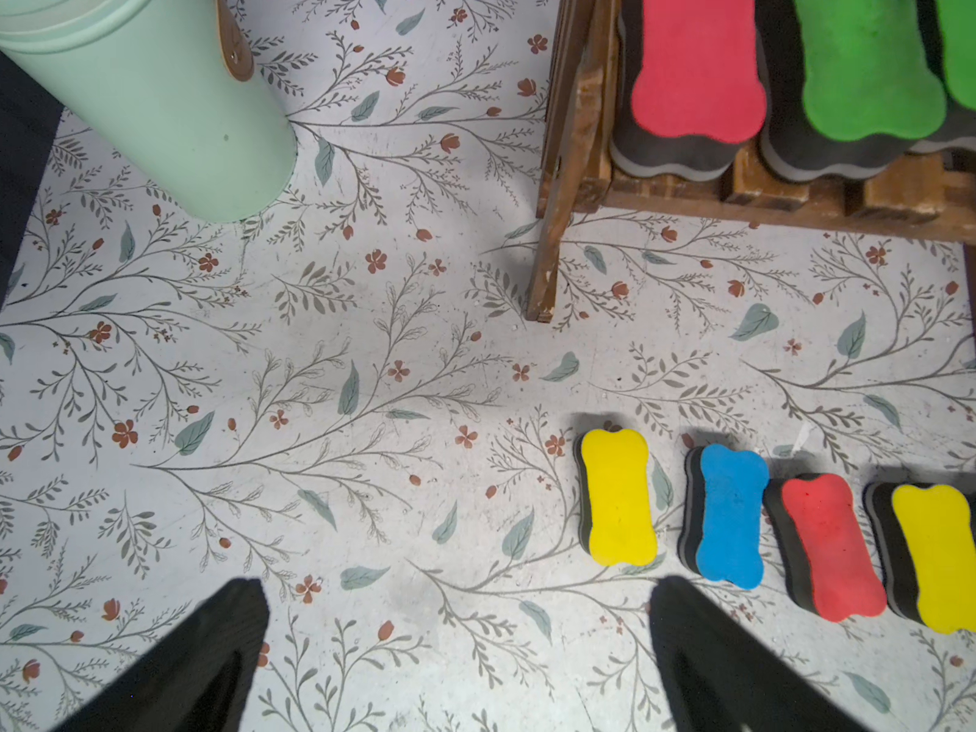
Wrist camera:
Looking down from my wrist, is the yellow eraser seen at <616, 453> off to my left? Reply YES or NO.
NO

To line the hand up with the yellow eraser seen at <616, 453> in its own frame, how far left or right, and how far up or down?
right: 97 mm; down: 64 mm

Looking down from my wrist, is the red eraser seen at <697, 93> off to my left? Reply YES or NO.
NO

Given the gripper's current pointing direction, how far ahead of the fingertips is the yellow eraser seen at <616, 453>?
~131 mm

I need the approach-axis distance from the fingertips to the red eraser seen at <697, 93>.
~74 mm

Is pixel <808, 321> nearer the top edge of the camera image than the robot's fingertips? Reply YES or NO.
YES

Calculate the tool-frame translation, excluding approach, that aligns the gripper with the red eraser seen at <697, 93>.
right: 70 mm; up: 100 mm

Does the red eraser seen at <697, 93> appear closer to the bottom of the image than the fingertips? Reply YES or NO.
NO

